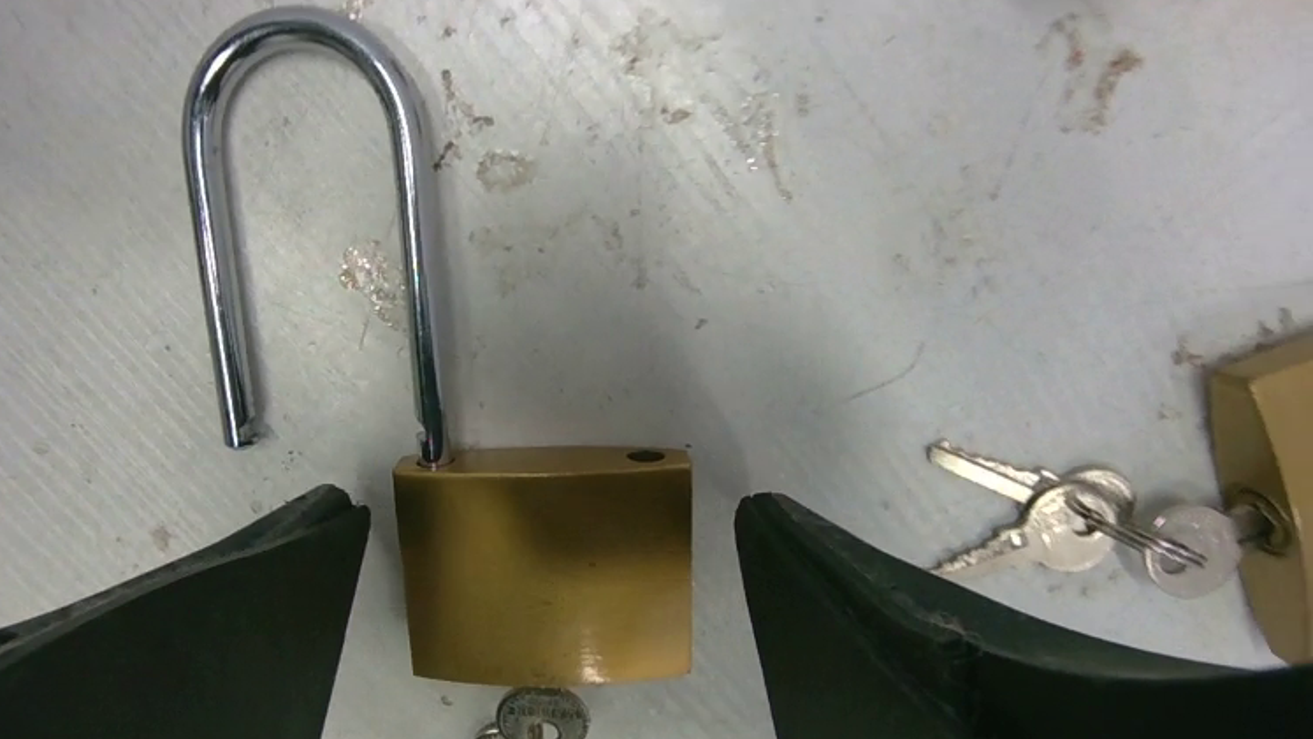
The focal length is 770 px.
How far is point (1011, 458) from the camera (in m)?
0.153
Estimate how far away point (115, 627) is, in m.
0.079
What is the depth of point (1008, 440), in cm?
15.2
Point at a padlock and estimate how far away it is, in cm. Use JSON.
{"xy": [1264, 384], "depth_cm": 13.4}
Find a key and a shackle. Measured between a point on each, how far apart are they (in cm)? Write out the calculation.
Key: pixel (549, 709), depth ~ 17.2 cm
Shackle: pixel (280, 30), depth ~ 13.4 cm
Difference in the image plane ~ 14.3 cm
Depth difference = 17.2 - 13.4 = 3.8 cm
Distance = sqrt(difference in the image plane**2 + depth difference**2) = sqrt(14.3**2 + 3.8**2) = 14.8 cm
